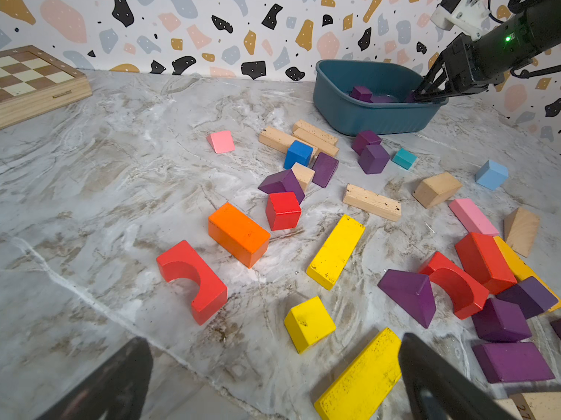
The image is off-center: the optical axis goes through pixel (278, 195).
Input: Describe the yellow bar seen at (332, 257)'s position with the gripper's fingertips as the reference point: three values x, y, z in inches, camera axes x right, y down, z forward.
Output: [2.2, -0.1, 6.1]
